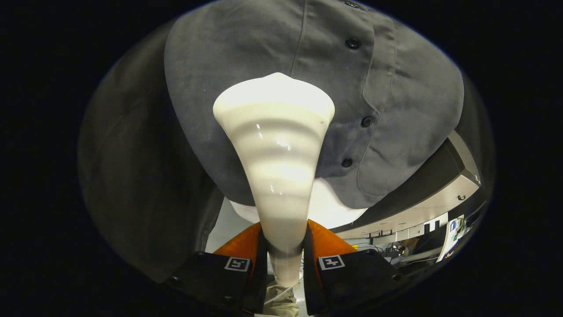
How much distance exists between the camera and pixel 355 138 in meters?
0.162

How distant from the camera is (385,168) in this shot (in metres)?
0.186

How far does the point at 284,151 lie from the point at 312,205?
8.12 inches

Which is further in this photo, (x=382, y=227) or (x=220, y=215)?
(x=220, y=215)

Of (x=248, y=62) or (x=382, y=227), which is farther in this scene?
(x=382, y=227)

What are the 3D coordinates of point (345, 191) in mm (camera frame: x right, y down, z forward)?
(106, 61, 229)

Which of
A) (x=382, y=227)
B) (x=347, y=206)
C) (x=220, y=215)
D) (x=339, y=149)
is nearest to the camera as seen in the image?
(x=339, y=149)

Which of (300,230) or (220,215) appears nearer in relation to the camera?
(300,230)

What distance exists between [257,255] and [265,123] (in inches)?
4.42

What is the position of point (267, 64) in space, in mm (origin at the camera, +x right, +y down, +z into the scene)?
(-18, -113, 110)

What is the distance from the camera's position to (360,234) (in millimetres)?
626

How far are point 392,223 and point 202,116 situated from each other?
2.127 feet

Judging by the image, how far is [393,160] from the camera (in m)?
0.174

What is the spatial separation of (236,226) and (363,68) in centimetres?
127.0

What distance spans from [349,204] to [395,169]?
122mm

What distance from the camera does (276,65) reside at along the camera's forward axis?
11.1cm

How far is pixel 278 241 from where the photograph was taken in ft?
0.333

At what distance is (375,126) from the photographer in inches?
5.91

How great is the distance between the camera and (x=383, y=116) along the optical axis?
0.139 meters

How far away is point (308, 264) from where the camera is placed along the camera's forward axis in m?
0.067

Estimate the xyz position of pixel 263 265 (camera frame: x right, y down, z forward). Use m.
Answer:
(-0.015, 0.081, 0.068)

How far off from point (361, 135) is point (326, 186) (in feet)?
0.378

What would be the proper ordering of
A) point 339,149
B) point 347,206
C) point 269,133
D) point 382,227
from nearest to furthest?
point 269,133 < point 339,149 < point 347,206 < point 382,227
